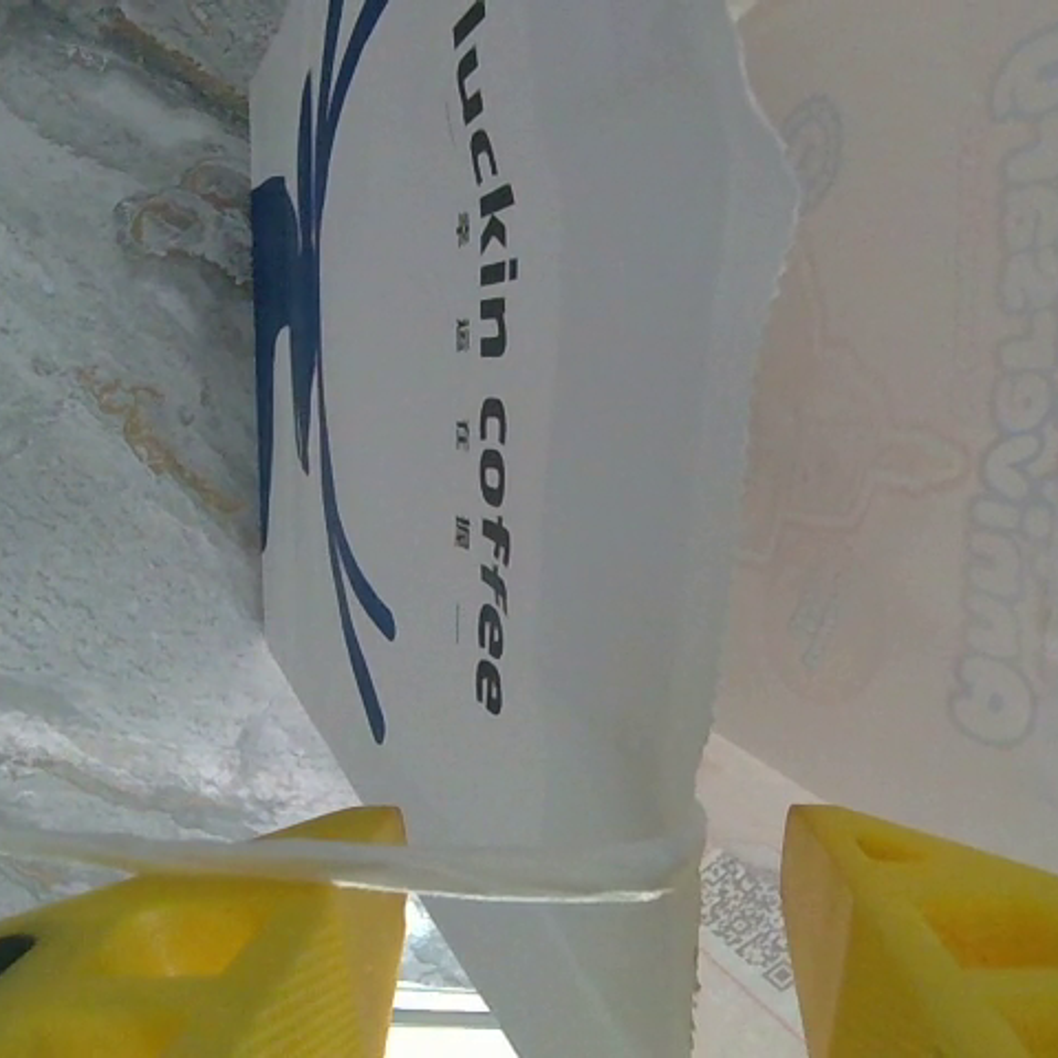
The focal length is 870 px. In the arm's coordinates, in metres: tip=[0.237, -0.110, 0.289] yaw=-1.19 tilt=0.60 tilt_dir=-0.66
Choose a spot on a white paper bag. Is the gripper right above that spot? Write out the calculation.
White paper bag: at (523, 203)
Going straight down, the gripper lands at: (593, 855)
Gap right in the picture ≈ 0.009 m (measured in the arm's xy plane; from this camera angle, the point appears left of the landing spot)
Gap up in the picture ≈ 0.074 m
Picture right, in the arm's axes = (cos(yaw), sin(yaw)) = (cos(-1.19), sin(-1.19)) = (0.372, -0.928)
Picture up, in the arm's axes = (-sin(yaw), cos(yaw)) = (0.928, 0.372)
Move = gap right × picture right + gap up × picture up = 0.009 × (0.372, -0.928) + 0.074 × (0.928, 0.372) = (0.072, 0.019) m
New position = tip + move = (0.237, -0.110) + (0.072, 0.019) = (0.309, -0.091) m
Length of the move = √(0.072² + 0.019²) = 0.074 m
Lined up (within 0.02 m)? 0.074 ≥ 0.02, so no
